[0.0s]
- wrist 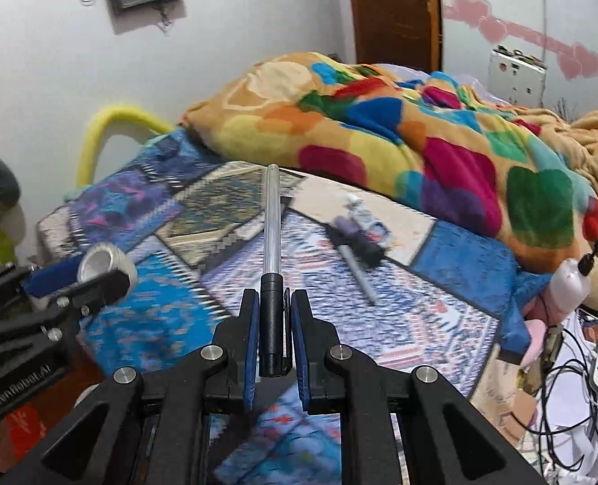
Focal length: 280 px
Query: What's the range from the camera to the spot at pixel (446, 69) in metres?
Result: around 1.460 m
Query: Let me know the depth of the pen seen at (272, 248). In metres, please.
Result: around 0.143 m
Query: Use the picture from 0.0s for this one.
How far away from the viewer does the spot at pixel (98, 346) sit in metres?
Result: around 0.316 m
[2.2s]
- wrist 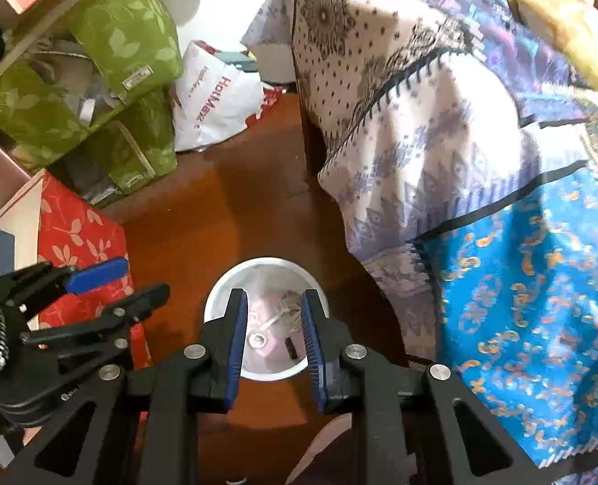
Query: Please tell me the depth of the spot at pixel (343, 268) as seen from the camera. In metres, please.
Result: around 0.604 m
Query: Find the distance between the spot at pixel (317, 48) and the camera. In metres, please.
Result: around 0.266 m
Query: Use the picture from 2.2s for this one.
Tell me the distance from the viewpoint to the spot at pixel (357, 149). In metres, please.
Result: around 0.217 m
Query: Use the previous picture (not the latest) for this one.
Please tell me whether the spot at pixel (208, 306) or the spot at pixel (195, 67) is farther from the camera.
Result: the spot at pixel (195, 67)
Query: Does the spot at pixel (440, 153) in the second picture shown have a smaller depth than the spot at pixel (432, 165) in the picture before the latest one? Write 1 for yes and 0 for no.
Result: 1
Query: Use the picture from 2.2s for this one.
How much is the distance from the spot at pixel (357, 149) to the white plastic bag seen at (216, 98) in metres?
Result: around 0.580 m
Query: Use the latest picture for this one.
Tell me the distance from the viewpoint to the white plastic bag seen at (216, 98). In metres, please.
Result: around 0.638 m
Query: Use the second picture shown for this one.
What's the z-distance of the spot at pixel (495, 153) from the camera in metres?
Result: around 0.146 m
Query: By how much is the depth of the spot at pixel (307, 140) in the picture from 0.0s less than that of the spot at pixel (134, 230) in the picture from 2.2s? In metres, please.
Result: 0.182 m
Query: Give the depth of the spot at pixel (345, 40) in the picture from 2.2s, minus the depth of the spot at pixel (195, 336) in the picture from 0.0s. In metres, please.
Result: -0.062 m
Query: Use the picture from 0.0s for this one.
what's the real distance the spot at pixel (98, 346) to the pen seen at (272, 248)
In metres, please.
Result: around 0.364 m
